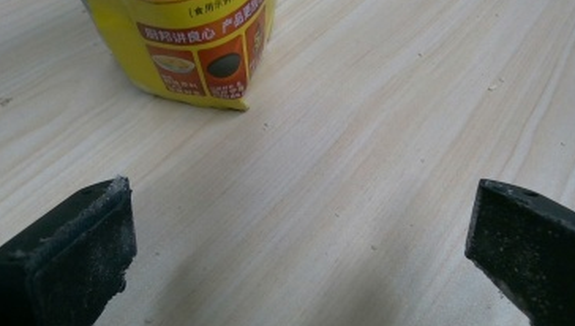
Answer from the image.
<question>What's the distance between pixel (318, 143) and the yellow snack pouch at (182, 37)?
Options: 7.3 inches | 3.7 inches | 2.7 inches | 5.2 inches</question>
<answer>2.7 inches</answer>
<question>From this vantage point, how far off is pixel (318, 143)?
Options: 2.7 inches | 8.4 inches | 5.7 inches | 3.9 inches</question>
<answer>5.7 inches</answer>
<question>Say the depth of the yellow snack pouch at (182, 37).
Options: 5.8 inches | 11.4 inches | 8.2 inches | 4.2 inches</question>
<answer>4.2 inches</answer>
<question>How much distance separates the camera from pixel (199, 162)?
Options: 7.5 inches | 10.5 inches | 5.3 inches | 3.8 inches</question>
<answer>5.3 inches</answer>
<question>Compute the depth of pixel (10, 143) in camera coordinates.
Options: 13.9 inches | 8.5 inches | 3.1 inches | 5.1 inches</question>
<answer>5.1 inches</answer>
<question>What distance separates pixel (212, 178) from the camera?
Options: 23.3 inches | 14.2 inches | 5.2 inches | 8.6 inches</question>
<answer>5.2 inches</answer>
<question>Find the distance between pixel (248, 265) and the camera.
Options: 1.5 inches | 2.7 inches | 4.6 inches | 0.9 inches</question>
<answer>4.6 inches</answer>
<question>How much further from the lens than pixel (147, 310) is pixel (520, 105)?
Options: 1.2 inches | 2.4 inches | 0.6 inches | 4.8 inches</question>
<answer>2.4 inches</answer>
